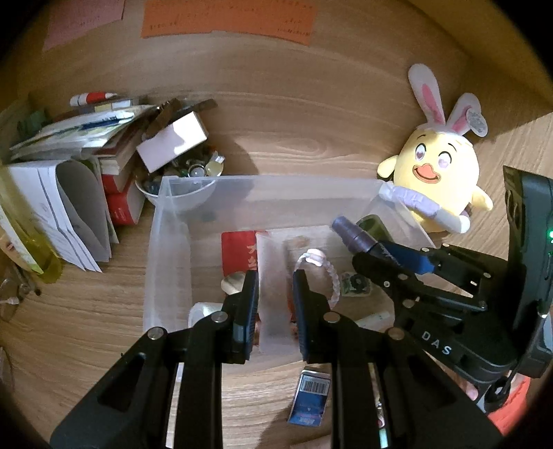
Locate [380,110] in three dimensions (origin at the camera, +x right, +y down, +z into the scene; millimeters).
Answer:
(165, -179, 274)

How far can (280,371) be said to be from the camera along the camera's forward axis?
5.75 inches

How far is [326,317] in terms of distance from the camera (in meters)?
0.08

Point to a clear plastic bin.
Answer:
(166, 241)

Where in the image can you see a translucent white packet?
(274,276)

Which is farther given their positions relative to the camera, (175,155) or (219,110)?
(219,110)

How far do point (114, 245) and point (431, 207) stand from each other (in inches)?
15.92

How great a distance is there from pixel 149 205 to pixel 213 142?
122 mm

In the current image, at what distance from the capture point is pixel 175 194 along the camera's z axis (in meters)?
0.18

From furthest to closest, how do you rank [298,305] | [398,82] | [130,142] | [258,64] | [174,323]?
[398,82], [258,64], [130,142], [174,323], [298,305]

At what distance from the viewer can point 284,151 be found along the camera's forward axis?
0.30 meters

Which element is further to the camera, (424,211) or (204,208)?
(424,211)

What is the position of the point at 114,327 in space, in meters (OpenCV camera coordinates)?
(-0.149, 0.096, 0.135)

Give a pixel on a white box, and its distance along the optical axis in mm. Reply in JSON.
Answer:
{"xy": [172, 137], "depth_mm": 181}

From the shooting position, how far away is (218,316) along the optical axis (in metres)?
0.08

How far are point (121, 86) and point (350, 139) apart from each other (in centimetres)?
34.3

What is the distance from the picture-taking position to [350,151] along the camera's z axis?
325 millimetres

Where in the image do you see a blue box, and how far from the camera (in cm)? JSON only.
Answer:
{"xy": [309, 397], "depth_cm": 12.6}

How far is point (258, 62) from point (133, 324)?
1.020 ft

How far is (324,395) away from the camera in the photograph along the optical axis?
12.8 centimetres

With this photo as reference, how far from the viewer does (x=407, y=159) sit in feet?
0.93
